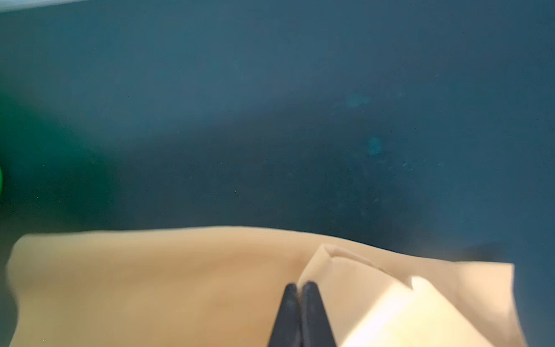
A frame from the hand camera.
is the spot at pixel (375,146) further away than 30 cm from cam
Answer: Nope.
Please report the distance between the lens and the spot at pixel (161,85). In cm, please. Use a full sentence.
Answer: Relative to the camera, the spot at pixel (161,85) sits at a depth of 27.4 cm.
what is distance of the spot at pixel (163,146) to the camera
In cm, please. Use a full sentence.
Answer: Along the camera's viewing axis, the spot at pixel (163,146) is 27.0 cm out.
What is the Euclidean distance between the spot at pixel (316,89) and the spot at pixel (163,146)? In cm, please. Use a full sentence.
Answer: A straight line from the spot at pixel (316,89) to the spot at pixel (163,146) would be 15.2 cm long.
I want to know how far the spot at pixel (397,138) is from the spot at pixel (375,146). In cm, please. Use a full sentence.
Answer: The actual distance between the spot at pixel (397,138) and the spot at pixel (375,146) is close to 2.1 cm.
